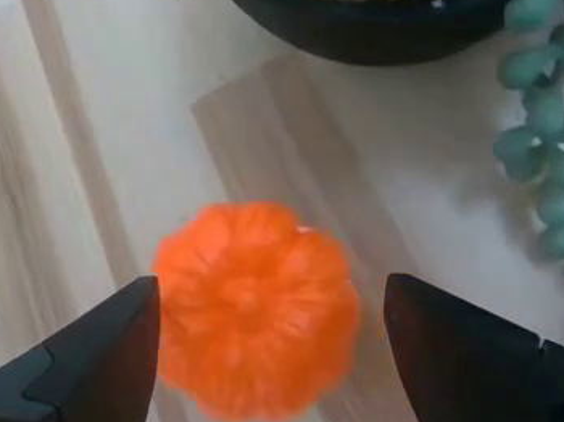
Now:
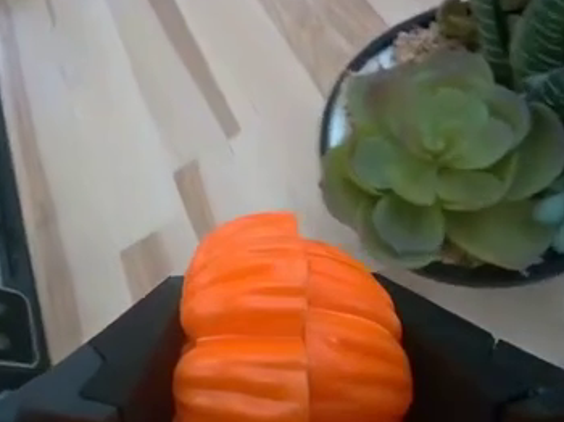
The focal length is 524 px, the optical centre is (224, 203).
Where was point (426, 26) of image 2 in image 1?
out of view
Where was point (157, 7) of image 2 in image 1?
out of view
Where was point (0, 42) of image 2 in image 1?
out of view
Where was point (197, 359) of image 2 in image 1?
moved
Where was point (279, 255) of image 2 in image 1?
moved
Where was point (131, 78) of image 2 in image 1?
out of view
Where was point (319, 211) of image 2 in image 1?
out of view
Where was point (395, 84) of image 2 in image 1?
out of view
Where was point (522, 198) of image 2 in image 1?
out of view
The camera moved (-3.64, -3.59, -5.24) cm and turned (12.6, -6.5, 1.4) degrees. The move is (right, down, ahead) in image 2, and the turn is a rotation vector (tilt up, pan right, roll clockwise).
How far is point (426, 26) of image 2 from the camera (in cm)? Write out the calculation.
In image 1: out of view, so can't triangulate
Depth: about 19.1 cm
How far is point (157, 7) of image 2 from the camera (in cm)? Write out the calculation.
In image 1: out of view, so can't triangulate
Depth: about 34.0 cm
